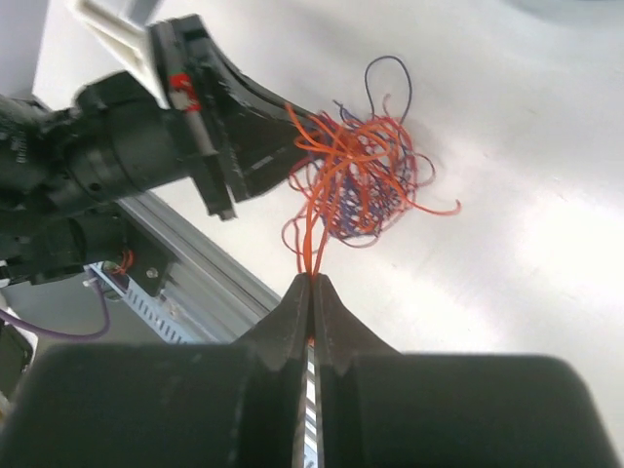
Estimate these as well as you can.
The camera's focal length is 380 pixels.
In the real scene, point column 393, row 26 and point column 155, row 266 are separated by 0.38 m, point to point.
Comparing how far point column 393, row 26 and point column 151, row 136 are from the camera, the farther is point column 393, row 26.
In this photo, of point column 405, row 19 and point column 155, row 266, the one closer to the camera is point column 405, row 19.
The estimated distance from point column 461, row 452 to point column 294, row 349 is 0.05 m.
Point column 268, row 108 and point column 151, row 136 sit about 0.07 m from each other.
